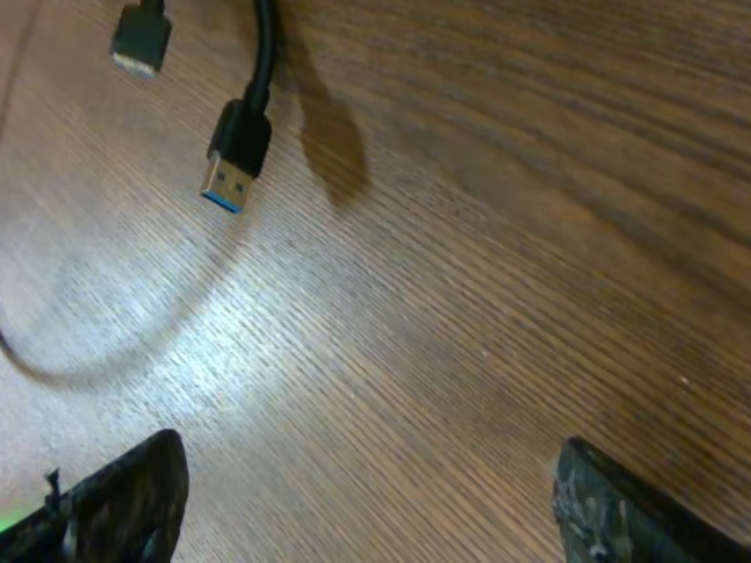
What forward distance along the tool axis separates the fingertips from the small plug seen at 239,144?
Around 8.9 cm.

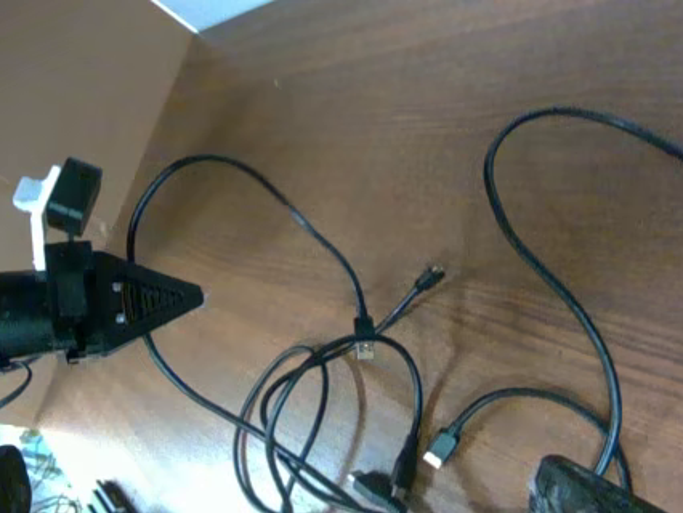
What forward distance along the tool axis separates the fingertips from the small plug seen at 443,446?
Around 21.3 cm.

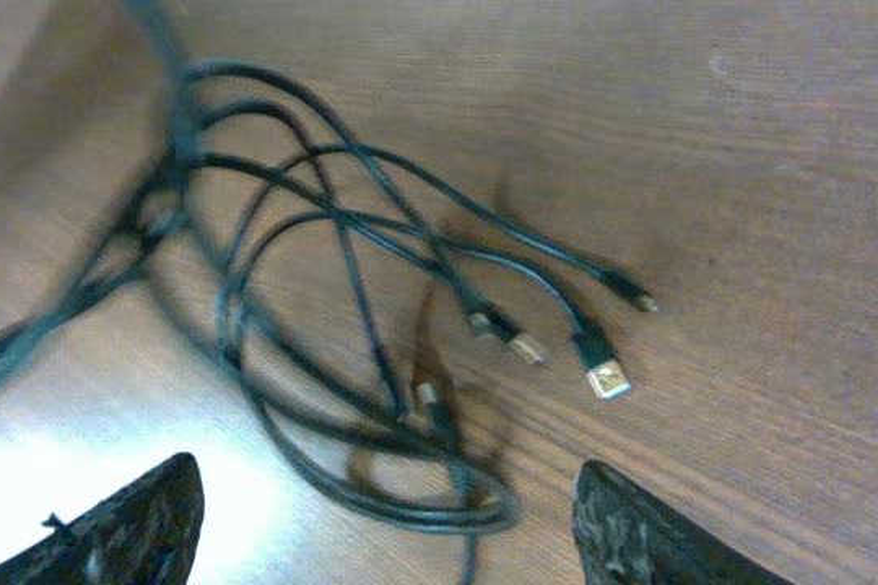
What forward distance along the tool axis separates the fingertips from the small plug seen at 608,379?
Around 12.9 cm.

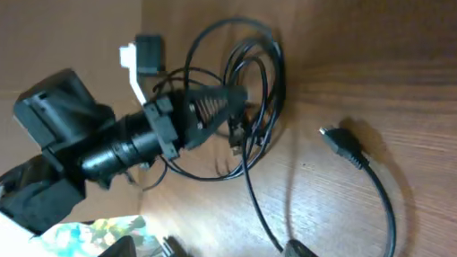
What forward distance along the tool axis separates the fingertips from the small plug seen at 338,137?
Around 16.7 cm.

